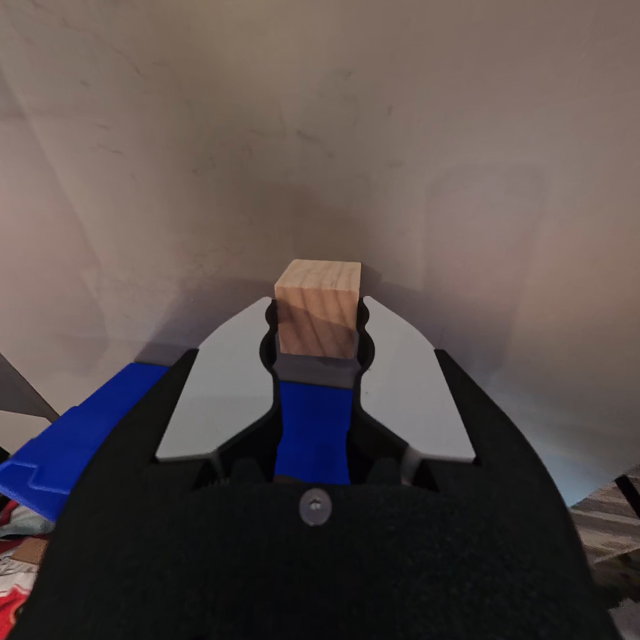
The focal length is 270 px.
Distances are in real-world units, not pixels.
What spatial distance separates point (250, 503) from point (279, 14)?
0.152 m

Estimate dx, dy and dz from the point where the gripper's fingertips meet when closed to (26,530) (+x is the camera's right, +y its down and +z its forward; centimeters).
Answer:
(-80.1, 58.4, 59.0)

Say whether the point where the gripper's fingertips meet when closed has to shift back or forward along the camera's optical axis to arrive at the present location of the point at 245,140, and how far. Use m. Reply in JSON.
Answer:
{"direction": "back", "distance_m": 0.021}

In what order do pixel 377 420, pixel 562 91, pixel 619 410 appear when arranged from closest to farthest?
pixel 377 420 < pixel 562 91 < pixel 619 410

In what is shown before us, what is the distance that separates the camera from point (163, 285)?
181 mm

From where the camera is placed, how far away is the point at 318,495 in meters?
0.051

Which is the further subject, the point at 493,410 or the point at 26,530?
the point at 26,530

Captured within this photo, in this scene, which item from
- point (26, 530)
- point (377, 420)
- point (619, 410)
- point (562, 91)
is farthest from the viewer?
point (26, 530)

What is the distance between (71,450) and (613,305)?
0.319 m

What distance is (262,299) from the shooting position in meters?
0.120

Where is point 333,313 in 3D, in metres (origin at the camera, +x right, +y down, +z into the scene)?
(0.006, -0.003, 0.125)

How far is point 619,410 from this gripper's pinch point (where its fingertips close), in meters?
0.226

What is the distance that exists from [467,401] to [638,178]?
0.413 feet

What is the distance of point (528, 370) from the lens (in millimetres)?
178

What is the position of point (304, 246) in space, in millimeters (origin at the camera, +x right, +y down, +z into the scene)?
(-9, -41, 149)

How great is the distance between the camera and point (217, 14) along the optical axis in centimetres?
10.0

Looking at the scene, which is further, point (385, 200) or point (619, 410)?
point (619, 410)

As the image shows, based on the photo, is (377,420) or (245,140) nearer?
(377,420)

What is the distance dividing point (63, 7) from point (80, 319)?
18.6cm

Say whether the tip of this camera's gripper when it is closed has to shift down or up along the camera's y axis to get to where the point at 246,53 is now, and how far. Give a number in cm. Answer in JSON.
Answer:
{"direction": "up", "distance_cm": 9.5}

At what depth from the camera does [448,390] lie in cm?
7.7

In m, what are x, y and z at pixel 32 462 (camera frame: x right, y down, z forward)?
(-0.166, 0.082, 0.155)

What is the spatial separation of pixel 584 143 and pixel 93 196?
23.4 cm

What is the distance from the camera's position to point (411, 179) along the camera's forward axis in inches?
4.81

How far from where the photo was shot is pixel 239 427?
67 millimetres

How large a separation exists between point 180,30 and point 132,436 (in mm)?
146

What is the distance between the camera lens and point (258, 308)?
0.114 m
